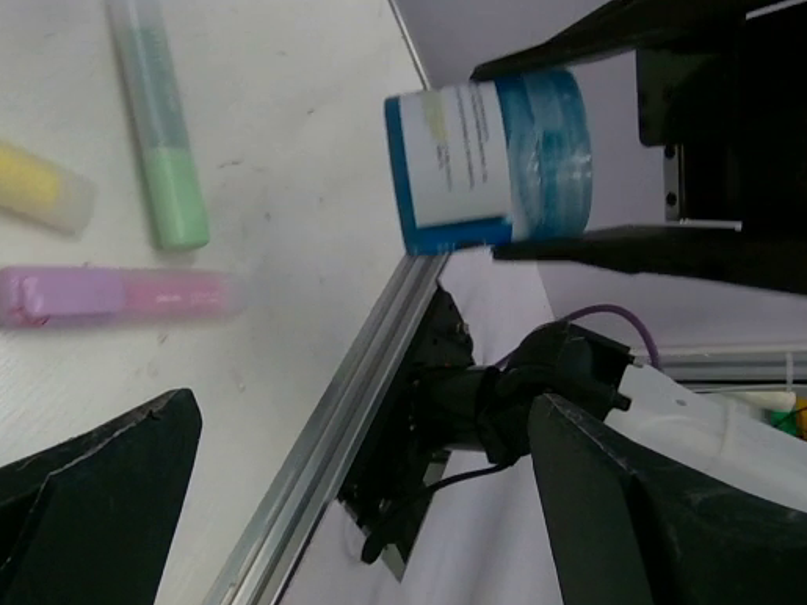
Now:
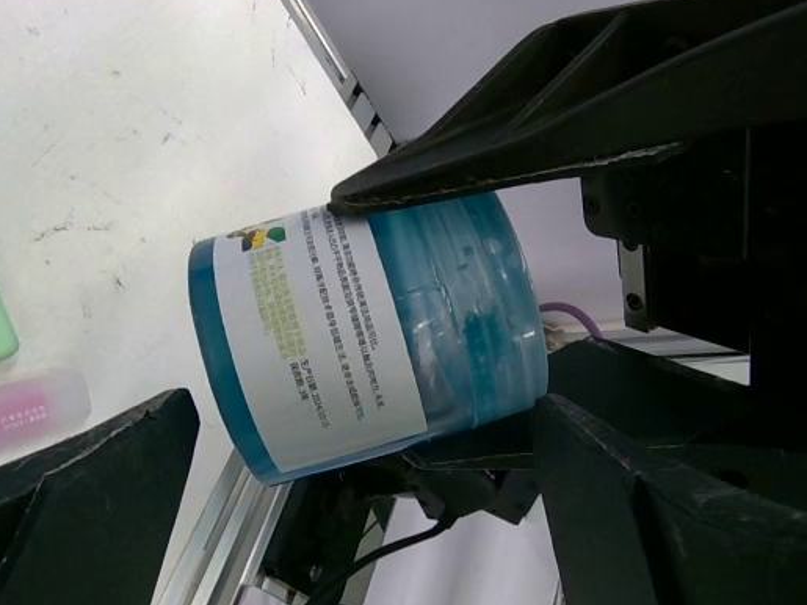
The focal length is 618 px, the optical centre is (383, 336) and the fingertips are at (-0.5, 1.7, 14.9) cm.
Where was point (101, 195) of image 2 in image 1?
[263, 143]
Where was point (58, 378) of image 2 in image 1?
[227, 275]
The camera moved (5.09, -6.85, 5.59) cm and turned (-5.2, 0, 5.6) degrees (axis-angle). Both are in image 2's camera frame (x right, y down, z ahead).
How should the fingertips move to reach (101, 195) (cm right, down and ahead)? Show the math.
Match in image 1: (263, 143)
Lens distortion: small
With the camera's turn undone = (263, 143) rotated by (5.2, 0, -5.6) degrees = (237, 93)
Disparity in x = 237 − 101 = 136 px
Pixels from centre = 237 − 383 = -146 px
Depth = (focal length × move right − pixels from centre × move ahead) / disparity = (618 × 5.09 − (-146) × 5.59) / 136 = (3145.62 − (-816.14)) / 136 = 3961.76 / 136 = 29.1 cm
Right of the camera ≈ -13.5 cm
Down from the camera ≈ -6.8 cm
From the fingertips = (right, down, depth) − fingertips = (-13.5, -6.8, 29.1) − (-0.5, 1.7, 14.9) = (-13.0, -8.5, 14.2) cm
Between the fingers? no
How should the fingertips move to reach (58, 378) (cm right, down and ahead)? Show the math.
Match in image 1: (227, 275)
Lens distortion: small
With the camera's turn undone = (227, 275) rotated by (5.2, 0, -5.6) degrees = (217, 234)
Disparity in x = 217 − 58 = 159 px
Pixels from centre = 217 − 383 = -166 px
Depth = (focal length × move right − pixels from centre × move ahead) / disparity = (618 × 5.09 − (-166) × 5.59) / 159 = (3145.62 − (-927.94)) / 159 = 4073.56 / 159 = 25.6 cm
Right of the camera = (x − centre x) × depth / focal length = (58 − 383) × 25.6 / 618 = -13.5 cm
Down from the camera = (y − centre y) × depth / focal length = (378 − 336) × 25.6 / 618 = 1.7 cm
From the fingertips = (right, down, depth) − fingertips = (-13.5, 1.7, 25.6) − (-0.5, 1.7, 14.9) = (-13.0, 0.0, 10.7) cm
Between the fingers? no
